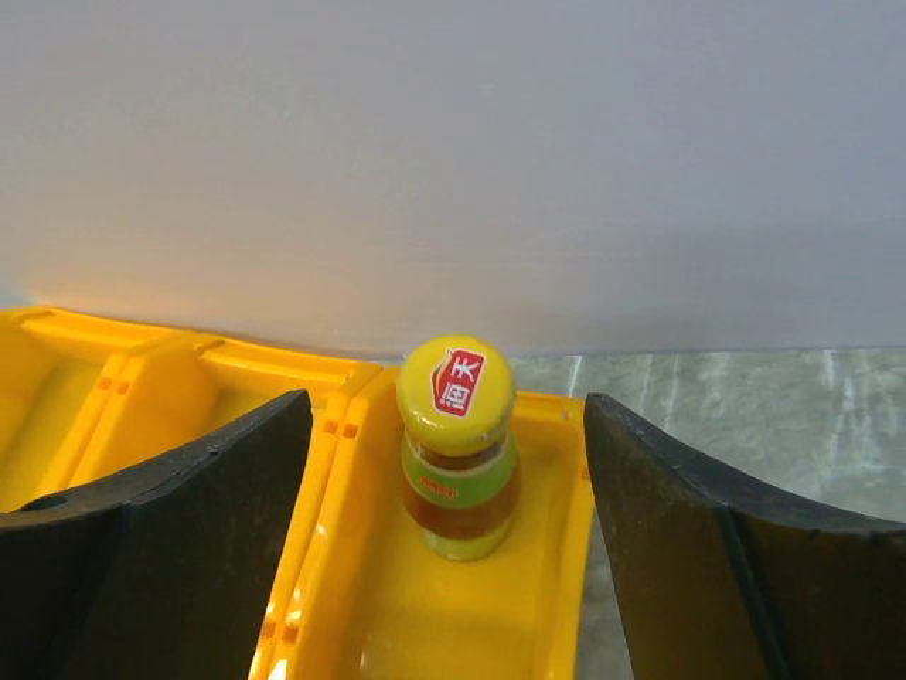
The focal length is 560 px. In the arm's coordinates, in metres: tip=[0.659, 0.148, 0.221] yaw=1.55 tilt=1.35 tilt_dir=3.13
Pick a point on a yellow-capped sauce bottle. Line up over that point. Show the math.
Yellow-capped sauce bottle: pixel (455, 452)
Going straight down, the gripper lands at: (444, 406)
Offset right in the picture ~ 0.002 m
Offset up in the picture ~ -0.010 m
Picture right, in the arm's axes = (cos(yaw), sin(yaw)) = (cos(1.55), sin(1.55)) = (0.021, 1.000)
Picture up, in the arm's axes = (-sin(yaw), cos(yaw)) = (-1.000, 0.021)
Move = offset right * picture right + offset up * picture up = 0.002 * (0.021, 1.000) + (-0.010) * (-1.000, 0.021) = (0.010, 0.002) m
New position = tip + move = (0.659, 0.148) + (0.010, 0.002) = (0.669, 0.150) m
Distance to move = sqrt(0.010**2 + 0.002**2) = 0.010 m
Already lined up (within 0.02 m)? 0.010 < 0.02, so yes
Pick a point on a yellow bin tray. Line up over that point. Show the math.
Yellow bin tray: pixel (334, 568)
Going straight down, the gripper lands at: (444, 406)
Offset right in the picture ~ -0.060 m
Offset up in the picture ~ -0.030 m
Picture right, in the arm's axes = (cos(yaw), sin(yaw)) = (cos(1.55), sin(1.55)) = (0.021, 1.000)
Picture up, in the arm's axes = (-sin(yaw), cos(yaw)) = (-1.000, 0.021)
Move = offset right * picture right + offset up * picture up = -0.060 * (0.021, 1.000) + (-0.030) * (-1.000, 0.021) = (0.029, -0.061) m
New position = tip + move = (0.659, 0.148) + (0.029, -0.061) = (0.688, 0.087) m
Distance to move = sqrt(0.029**2 + (-0.061)**2) = 0.068 m
Already lined up (within 0.02 m)? 0.068 >= 0.02, so no
